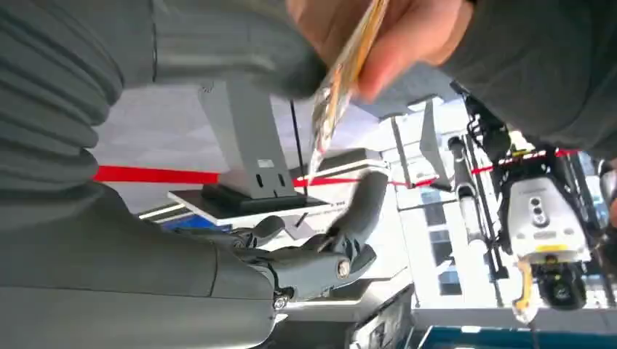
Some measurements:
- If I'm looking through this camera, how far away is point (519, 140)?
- 5.2 feet.
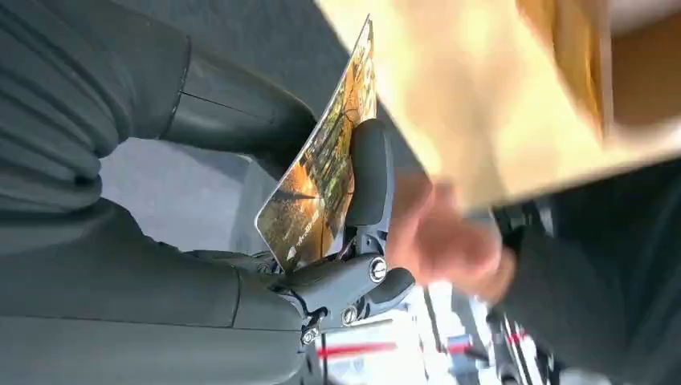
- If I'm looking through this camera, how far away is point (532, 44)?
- 0.9 feet.
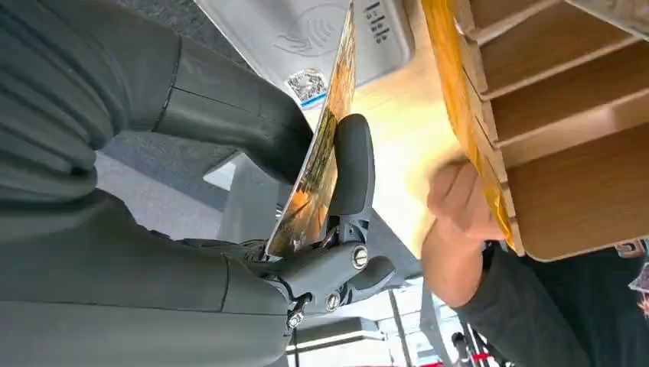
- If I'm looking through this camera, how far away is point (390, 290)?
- 13.5 feet.
